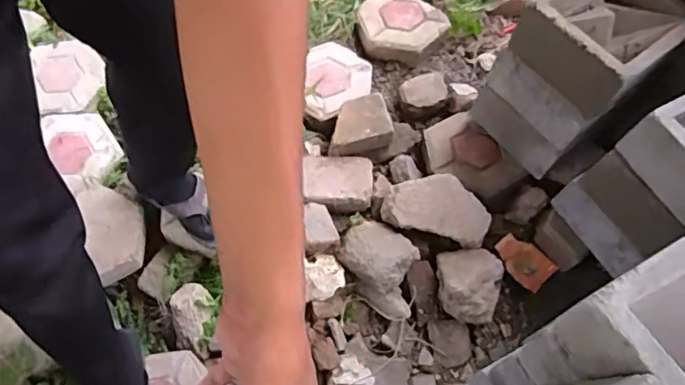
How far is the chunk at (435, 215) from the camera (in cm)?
105.8
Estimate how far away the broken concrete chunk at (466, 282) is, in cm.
102.8
